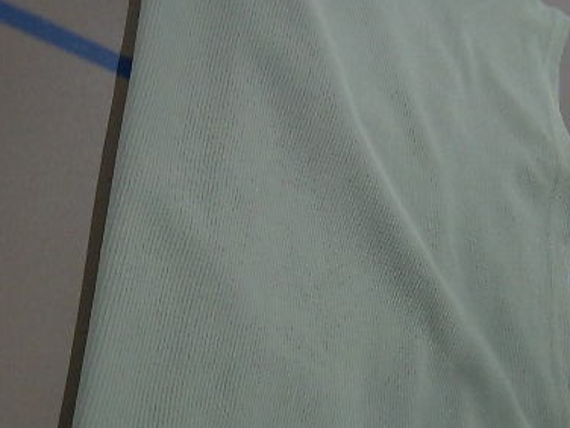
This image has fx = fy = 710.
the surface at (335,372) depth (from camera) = 33.3 cm
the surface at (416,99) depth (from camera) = 42.1 cm
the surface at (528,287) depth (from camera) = 44.4 cm
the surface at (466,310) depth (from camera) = 40.0 cm
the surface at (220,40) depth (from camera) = 33.3 cm
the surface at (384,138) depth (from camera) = 39.1 cm
